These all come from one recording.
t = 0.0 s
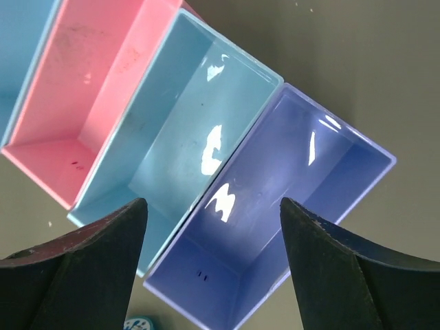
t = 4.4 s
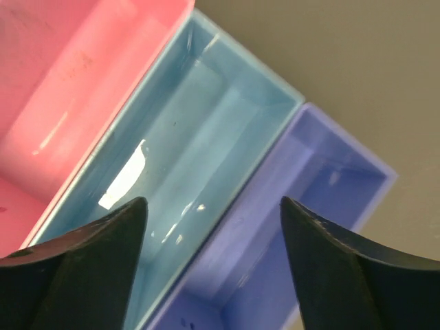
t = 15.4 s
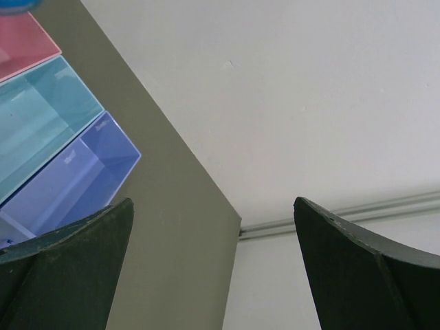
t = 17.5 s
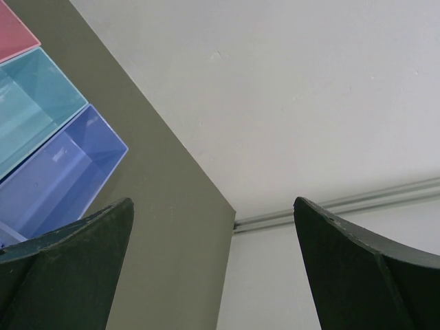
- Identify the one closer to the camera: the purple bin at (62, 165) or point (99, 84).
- the purple bin at (62, 165)
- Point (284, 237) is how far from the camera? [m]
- roughly 0.652 metres
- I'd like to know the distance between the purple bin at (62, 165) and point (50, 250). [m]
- roughly 0.308 metres
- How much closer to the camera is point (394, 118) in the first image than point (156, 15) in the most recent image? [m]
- 0.235 metres
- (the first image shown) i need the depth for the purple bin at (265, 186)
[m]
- roughly 0.233 metres
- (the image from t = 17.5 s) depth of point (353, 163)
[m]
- roughly 0.559 metres
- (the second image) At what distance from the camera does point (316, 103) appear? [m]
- roughly 0.216 metres
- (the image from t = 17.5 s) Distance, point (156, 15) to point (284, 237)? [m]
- roughly 0.537 metres
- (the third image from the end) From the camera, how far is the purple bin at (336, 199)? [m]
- roughly 0.190 metres
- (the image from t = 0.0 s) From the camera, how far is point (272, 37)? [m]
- roughly 0.209 metres
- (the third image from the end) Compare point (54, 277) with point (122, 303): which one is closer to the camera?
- point (54, 277)
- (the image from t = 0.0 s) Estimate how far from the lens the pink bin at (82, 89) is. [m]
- roughly 0.234 metres
